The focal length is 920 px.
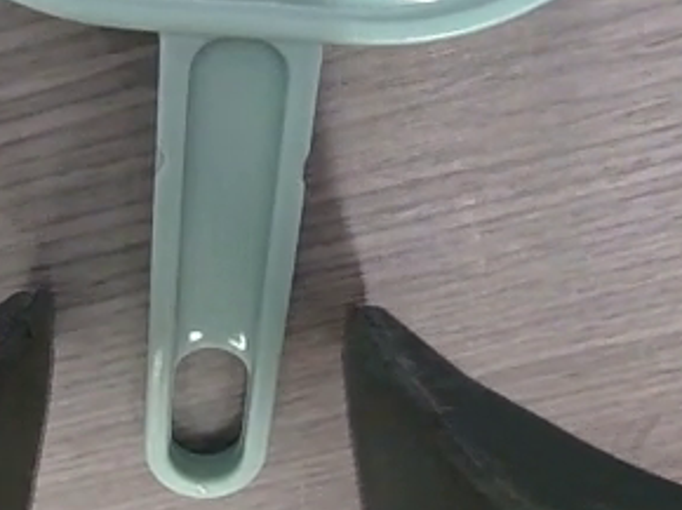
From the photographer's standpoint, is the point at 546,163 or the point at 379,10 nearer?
the point at 379,10

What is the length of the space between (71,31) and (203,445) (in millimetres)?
76

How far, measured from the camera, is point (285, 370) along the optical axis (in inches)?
6.26

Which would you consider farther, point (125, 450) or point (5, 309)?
point (125, 450)

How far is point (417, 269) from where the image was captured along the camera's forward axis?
6.09 inches

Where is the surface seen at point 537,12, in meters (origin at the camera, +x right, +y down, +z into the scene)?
(0.029, -0.036, 0.140)

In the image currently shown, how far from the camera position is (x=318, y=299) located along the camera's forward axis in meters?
0.154

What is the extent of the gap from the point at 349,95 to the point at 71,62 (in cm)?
4.2

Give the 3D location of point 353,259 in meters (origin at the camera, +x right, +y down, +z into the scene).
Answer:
(0.002, 0.001, 0.152)

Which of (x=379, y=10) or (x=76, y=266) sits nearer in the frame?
(x=379, y=10)

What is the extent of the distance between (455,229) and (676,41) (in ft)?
0.142

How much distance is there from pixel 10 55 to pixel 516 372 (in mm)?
100

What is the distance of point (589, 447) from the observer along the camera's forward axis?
0.294 ft

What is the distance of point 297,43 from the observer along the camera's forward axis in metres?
0.126

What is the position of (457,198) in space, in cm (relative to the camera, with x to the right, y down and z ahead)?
(1.8, -0.9, 15.0)

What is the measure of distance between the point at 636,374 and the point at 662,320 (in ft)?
0.036

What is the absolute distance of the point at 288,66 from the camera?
128 mm

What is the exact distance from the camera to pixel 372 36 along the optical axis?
12.4cm

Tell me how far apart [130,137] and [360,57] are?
3.7 cm

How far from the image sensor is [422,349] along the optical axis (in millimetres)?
118

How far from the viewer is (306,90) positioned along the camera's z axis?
0.429 feet
